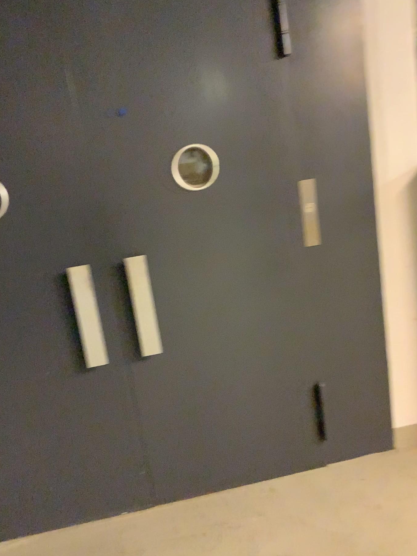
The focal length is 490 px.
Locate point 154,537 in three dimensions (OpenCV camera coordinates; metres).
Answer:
(-0.23, 1.13, 2.14)

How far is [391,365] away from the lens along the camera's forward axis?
2.42 meters

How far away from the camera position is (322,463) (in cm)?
245

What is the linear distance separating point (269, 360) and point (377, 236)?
0.76 metres

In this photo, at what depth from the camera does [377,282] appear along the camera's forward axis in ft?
7.60

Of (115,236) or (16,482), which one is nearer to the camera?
(115,236)

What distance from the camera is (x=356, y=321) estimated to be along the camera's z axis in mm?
2342

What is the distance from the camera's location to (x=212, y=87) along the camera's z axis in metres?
2.02

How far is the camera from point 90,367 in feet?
7.14

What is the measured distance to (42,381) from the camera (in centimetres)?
216

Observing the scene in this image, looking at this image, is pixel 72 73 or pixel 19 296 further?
pixel 19 296

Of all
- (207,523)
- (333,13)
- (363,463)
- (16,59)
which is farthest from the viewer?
(363,463)

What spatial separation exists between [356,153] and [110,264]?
3.91ft

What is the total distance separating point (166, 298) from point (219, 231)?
1.24ft

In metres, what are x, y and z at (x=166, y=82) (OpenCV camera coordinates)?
(-0.17, -0.80, 1.99)

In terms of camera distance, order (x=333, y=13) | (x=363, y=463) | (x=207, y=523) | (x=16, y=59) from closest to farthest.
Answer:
(x=16, y=59), (x=333, y=13), (x=207, y=523), (x=363, y=463)

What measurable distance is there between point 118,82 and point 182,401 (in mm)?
1425

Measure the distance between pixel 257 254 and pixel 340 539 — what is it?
1.22m

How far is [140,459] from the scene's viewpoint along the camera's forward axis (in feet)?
7.58

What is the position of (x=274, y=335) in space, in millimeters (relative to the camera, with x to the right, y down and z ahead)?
(306, 267, 2284)

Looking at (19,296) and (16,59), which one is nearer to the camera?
(16,59)

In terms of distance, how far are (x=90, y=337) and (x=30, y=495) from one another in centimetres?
82

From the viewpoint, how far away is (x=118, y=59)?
6.38 feet
